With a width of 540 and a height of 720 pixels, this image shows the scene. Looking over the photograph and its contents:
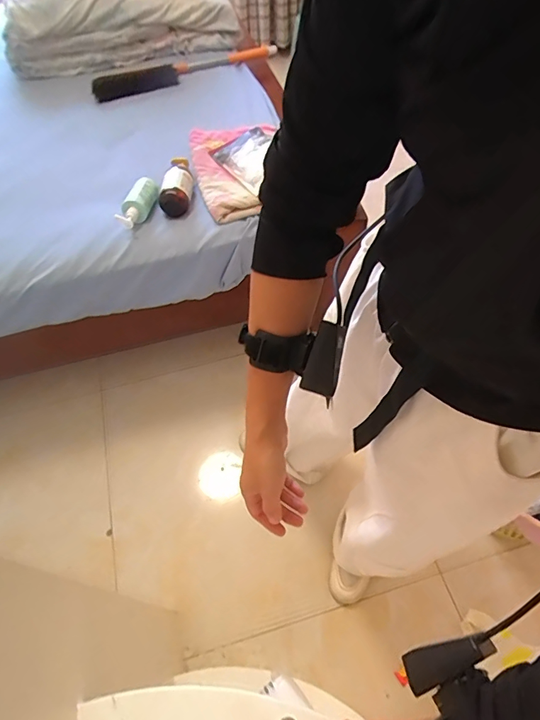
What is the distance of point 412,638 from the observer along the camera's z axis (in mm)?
1021

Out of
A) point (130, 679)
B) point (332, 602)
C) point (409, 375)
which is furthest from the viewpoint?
point (332, 602)

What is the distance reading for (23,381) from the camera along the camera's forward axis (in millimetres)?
1333

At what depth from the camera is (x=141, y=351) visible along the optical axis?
4.505ft

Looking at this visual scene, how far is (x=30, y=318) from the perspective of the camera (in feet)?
3.25

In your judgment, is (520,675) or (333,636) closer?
(520,675)

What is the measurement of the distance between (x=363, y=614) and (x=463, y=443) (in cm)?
85.8

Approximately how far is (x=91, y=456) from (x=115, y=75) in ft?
4.09

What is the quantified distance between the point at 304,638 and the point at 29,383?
1.07m

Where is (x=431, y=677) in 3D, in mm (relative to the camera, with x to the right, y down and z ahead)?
(127, 248, 338)

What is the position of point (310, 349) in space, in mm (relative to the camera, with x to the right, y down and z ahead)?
(38, -10, 412)

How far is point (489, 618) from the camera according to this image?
1.02 meters

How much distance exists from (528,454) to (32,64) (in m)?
1.77

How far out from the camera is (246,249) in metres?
1.03

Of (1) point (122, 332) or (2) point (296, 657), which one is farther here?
(1) point (122, 332)

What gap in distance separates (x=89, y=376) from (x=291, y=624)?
92.9 cm

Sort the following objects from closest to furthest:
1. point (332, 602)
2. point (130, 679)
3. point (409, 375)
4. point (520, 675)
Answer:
point (520, 675) < point (409, 375) < point (130, 679) < point (332, 602)

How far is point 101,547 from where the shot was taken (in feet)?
3.69

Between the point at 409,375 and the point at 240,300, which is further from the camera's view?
the point at 240,300

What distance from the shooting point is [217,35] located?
1443 mm

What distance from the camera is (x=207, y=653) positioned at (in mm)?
1005

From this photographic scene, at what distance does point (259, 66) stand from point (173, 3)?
0.32 metres

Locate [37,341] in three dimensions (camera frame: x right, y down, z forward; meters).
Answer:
(-0.589, -0.046, 1.091)
